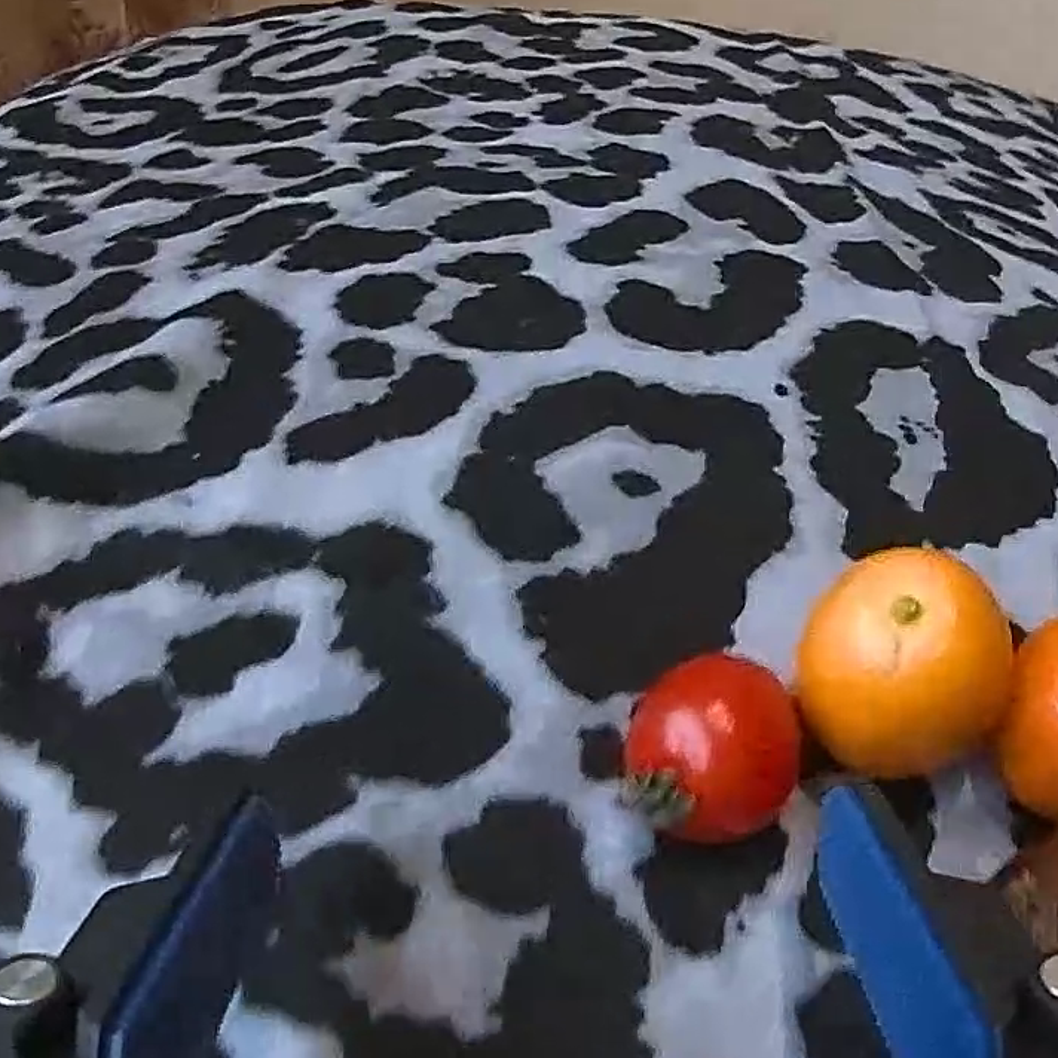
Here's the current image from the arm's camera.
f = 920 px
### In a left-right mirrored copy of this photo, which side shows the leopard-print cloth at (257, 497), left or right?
Right.

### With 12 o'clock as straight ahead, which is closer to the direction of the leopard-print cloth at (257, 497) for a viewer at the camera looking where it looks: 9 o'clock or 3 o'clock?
9 o'clock.

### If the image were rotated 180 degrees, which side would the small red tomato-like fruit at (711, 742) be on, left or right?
Left.

